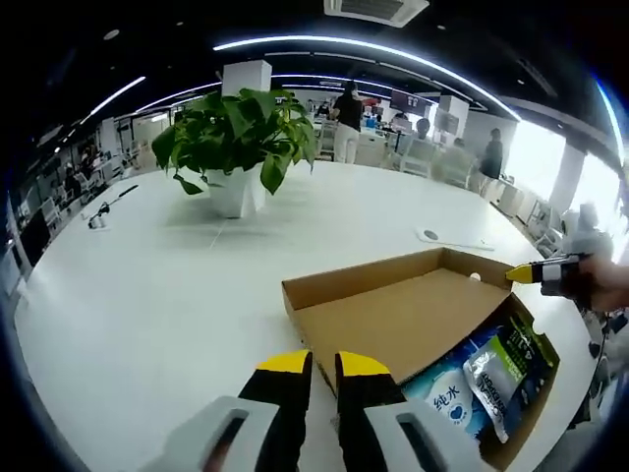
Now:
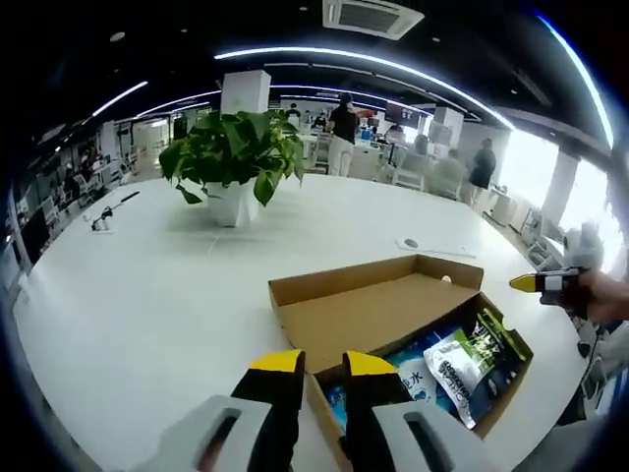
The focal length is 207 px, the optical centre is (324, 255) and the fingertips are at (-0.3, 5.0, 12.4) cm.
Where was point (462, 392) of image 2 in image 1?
[498, 405]
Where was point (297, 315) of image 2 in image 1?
[316, 319]
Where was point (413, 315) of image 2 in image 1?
[443, 317]
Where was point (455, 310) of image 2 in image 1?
[491, 315]
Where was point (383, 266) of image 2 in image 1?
[408, 262]
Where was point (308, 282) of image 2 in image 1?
[326, 281]
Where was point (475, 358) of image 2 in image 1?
[509, 367]
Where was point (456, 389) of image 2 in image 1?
[493, 403]
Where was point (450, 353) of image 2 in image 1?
[487, 363]
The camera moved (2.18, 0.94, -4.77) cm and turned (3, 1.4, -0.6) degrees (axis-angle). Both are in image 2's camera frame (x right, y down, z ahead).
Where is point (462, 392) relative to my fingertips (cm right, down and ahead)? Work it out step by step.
In image 1: (498, 405)
Lens distortion: too large to triangulate
Estimated depth ≈ 15.6 cm
Right of the camera ≈ 15.7 cm
Down from the camera ≈ 15.4 cm
Offset = (right, down, depth) − fingertips = (15.7, 15.4, 15.6) − (-0.3, 5.0, 12.4) = (16.0, 10.4, 3.2) cm
Between the fingers? no
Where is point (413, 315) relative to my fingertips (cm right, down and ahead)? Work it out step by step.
In image 1: (443, 317)
Lens distortion: too large to triangulate
Estimated depth ≈ 23.6 cm
Right of the camera ≈ 11.2 cm
Down from the camera ≈ 7.5 cm
Offset = (right, down, depth) − fingertips = (11.2, 7.5, 23.6) − (-0.3, 5.0, 12.4) = (11.5, 2.5, 11.2) cm
Between the fingers? no
